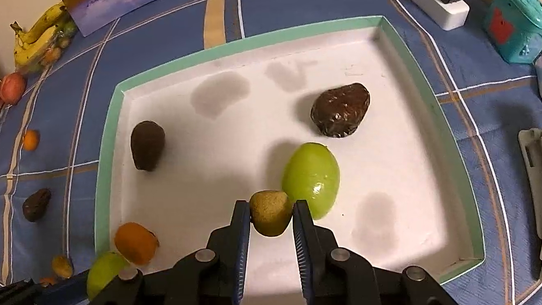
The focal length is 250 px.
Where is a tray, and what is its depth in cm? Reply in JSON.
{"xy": [103, 157], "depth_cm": 20.4}
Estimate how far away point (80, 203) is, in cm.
22.1
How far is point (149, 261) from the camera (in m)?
0.180
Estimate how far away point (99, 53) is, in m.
0.328
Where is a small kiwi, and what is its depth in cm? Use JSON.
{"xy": [269, 212], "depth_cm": 11.6}
